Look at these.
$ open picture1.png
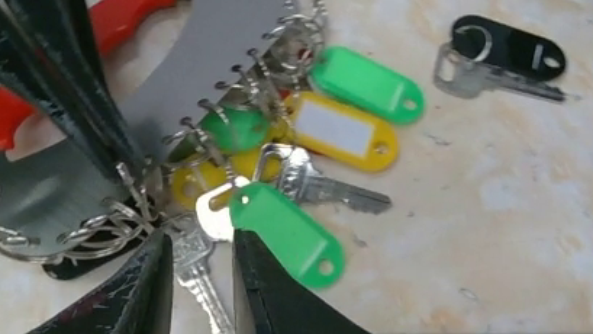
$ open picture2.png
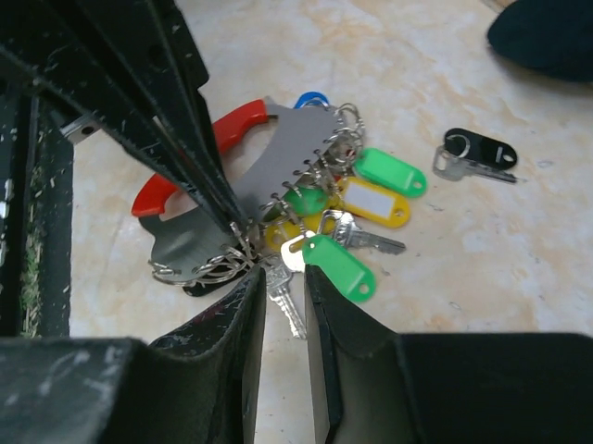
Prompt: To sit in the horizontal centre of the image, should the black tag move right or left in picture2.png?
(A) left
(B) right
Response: A

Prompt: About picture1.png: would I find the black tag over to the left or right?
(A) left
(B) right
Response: B

